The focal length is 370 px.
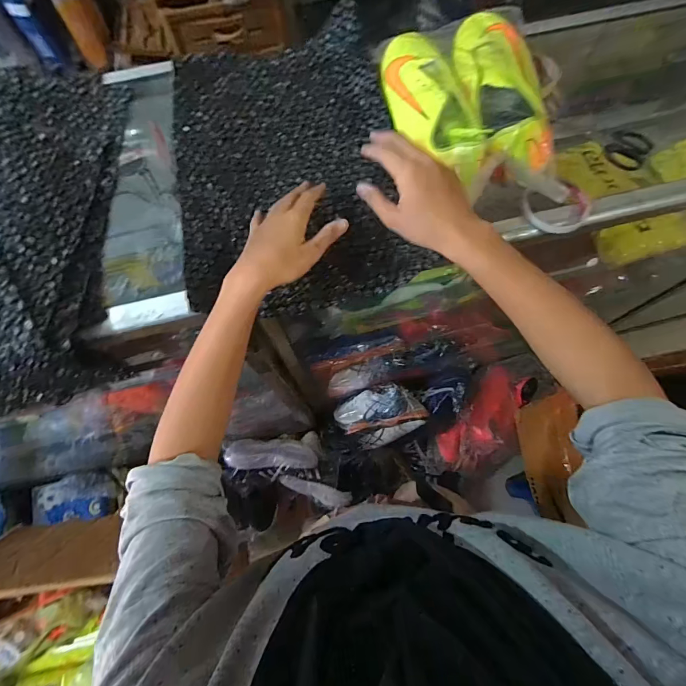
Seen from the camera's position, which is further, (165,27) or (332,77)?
(165,27)

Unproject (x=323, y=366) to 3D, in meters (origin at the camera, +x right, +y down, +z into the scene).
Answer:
(-0.062, 0.075, 1.200)

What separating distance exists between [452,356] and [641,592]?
0.969 meters

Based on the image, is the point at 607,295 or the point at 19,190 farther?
the point at 607,295

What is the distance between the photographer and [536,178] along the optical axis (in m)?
0.456

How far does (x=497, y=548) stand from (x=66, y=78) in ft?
2.607

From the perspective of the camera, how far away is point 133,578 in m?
0.265

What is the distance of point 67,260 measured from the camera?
42.2 centimetres

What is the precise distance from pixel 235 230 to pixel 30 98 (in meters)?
0.354

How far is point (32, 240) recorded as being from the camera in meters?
0.416

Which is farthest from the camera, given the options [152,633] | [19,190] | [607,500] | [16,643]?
[16,643]

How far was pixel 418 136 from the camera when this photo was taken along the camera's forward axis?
0.459m

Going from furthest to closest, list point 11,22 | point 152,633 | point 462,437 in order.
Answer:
point 11,22 > point 462,437 > point 152,633

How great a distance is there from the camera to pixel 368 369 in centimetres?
115.6

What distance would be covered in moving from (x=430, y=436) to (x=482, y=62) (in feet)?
3.289

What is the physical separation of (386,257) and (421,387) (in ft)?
2.585

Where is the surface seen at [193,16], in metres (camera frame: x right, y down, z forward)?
(-0.505, -1.100, 1.247)

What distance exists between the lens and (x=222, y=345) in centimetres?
35.2

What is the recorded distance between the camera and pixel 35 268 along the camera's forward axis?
402 millimetres

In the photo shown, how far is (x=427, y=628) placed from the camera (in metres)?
0.261

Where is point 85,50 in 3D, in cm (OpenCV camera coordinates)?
(-101.3, -115.3, 145.5)

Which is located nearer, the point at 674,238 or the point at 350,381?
the point at 674,238

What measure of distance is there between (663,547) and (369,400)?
906 mm
